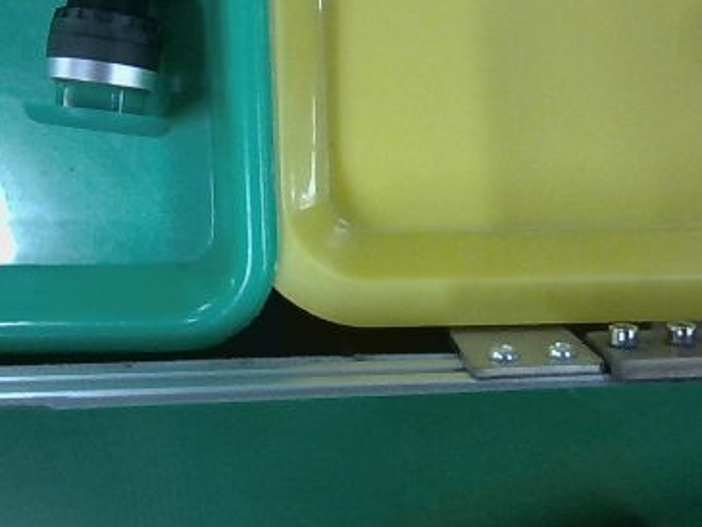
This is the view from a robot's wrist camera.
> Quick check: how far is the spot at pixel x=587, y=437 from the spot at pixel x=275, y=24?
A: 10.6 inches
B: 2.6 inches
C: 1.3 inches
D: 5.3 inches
D
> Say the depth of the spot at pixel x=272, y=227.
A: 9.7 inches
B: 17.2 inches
A
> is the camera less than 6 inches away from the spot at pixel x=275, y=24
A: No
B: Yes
A
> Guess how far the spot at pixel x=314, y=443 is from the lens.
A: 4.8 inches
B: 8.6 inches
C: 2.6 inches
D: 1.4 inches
B
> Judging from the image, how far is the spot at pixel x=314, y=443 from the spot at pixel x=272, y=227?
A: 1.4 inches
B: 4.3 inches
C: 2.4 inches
C
